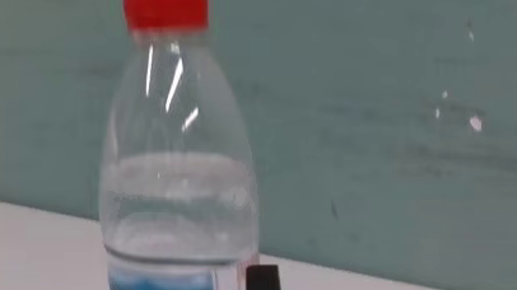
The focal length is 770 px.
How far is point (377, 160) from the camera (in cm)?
56.6
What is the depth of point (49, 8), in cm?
71.2
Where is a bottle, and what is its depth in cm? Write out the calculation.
Position in the image: (177, 234)
Endpoints: (99, 220), (257, 220)
Size in the image = 257 - 99 = 158 px
Actual size ≈ 6.1 cm
Depth = focal length · actual size / size in the image = 770 · 6.1 / 158 = 29.7 cm
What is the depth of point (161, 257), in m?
0.283
